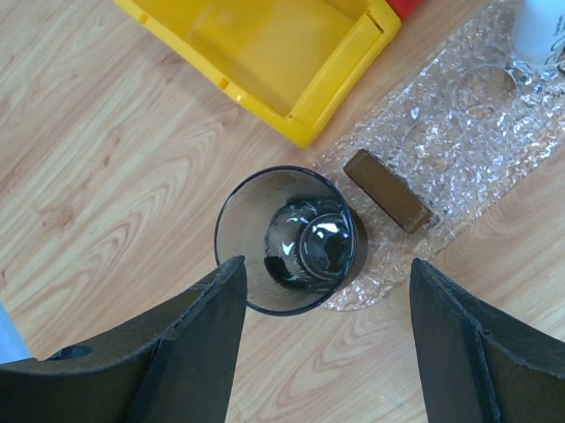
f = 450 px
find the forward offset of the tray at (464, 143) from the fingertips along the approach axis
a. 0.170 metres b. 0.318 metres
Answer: a.
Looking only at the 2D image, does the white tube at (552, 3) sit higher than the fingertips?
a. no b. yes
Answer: b.
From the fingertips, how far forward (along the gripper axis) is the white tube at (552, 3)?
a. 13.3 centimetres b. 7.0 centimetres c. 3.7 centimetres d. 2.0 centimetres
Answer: a.
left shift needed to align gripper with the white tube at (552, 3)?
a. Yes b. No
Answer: b.
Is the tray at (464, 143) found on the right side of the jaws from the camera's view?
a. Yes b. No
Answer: a.
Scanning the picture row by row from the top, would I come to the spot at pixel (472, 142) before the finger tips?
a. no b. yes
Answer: b.
